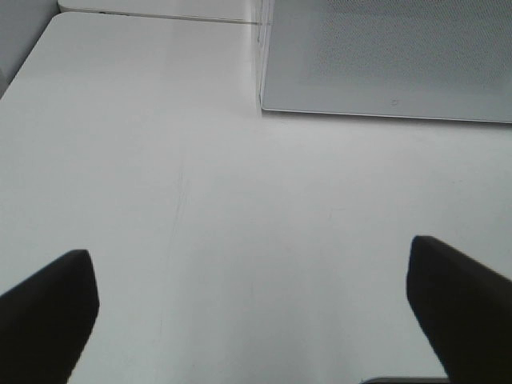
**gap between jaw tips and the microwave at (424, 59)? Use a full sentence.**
From the end effector fingertips to the microwave at (424, 59) it is 0.445 meters.

